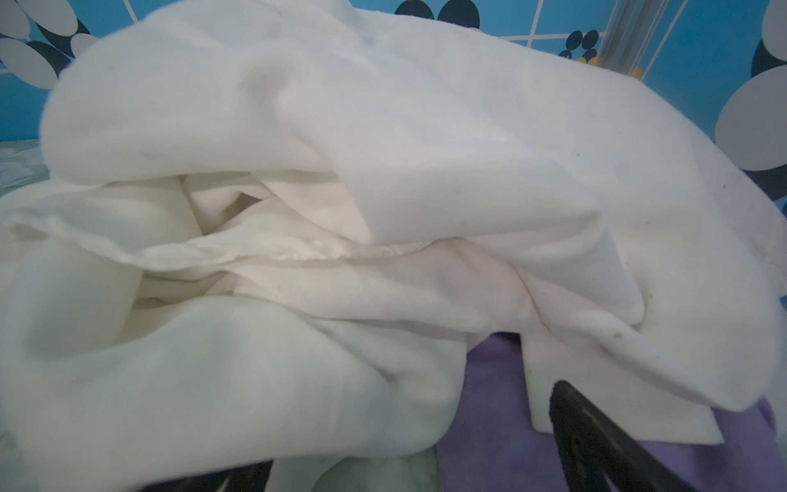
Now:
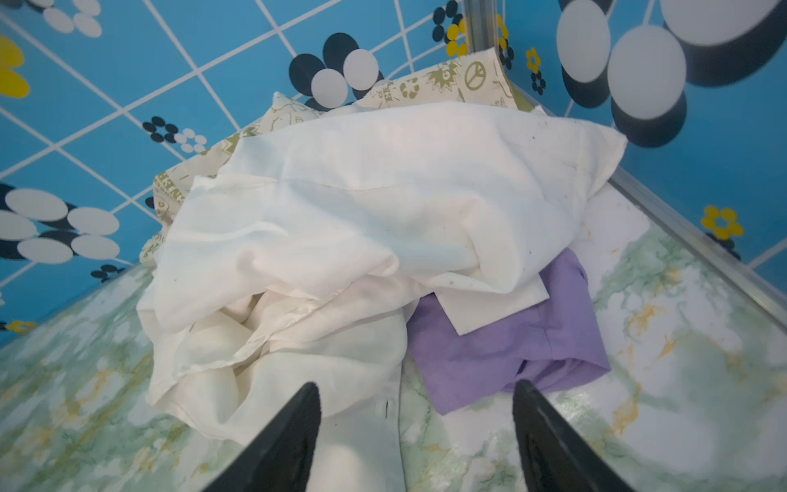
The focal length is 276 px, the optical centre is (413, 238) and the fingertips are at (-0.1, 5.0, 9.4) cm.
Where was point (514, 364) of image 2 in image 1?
out of view
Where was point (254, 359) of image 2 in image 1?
[192, 294]
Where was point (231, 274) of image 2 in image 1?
[224, 93]
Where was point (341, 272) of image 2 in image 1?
[460, 199]
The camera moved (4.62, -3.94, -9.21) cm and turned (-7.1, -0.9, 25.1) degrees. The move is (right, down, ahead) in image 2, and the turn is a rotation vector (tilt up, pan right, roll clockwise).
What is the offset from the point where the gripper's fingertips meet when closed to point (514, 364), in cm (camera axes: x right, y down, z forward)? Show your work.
Match in image 1: out of view, so can't triangulate
Estimated depth ≈ 19.9 cm
Right of the camera ≈ 7.3 cm
Down from the camera ≈ 8.5 cm
Offset = (right, down, depth) − fingertips = (7.3, 8.5, 19.9) − (-0.1, 5.0, 9.4) = (7.4, 3.5, 10.5) cm
If I closed now, would that point be between the fingertips? no
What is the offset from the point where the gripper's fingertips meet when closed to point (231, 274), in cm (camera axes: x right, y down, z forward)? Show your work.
Match in image 1: (224, 93)
Lens distortion: small
With the camera's turn undone = (224, 93) rotated by (7.1, 0.9, -25.1) degrees = (167, 150)
Parallax in y = 150 − 274 = -124 px
Pixels from centre = 150 − 238 = -88 px
Depth = (focal length × move down − pixels from centre × move ahead) ÷ parallax = (276 × (-3.94) − (-88) × (-9.21)) ÷ (-124) = (-1087.44 − 810.48) ÷ (-124) = -1897.92 ÷ (-124) = 15.3 cm
Right of the camera = (x − centre x) × depth ÷ focal length = (231 − 413) × 15.3 ÷ 276 = -10.1 cm
Down from the camera = (y − centre y) × depth ÷ focal length = (274 − 238) × 15.3 ÷ 276 = 2.0 cm
Offset = (right, down, depth) − fingertips = (-10.1, 2.0, 15.3) − (-0.1, 5.0, 9.4) = (-10.0, -3.0, 5.9) cm
If I closed now, would that point be between the fingertips? no
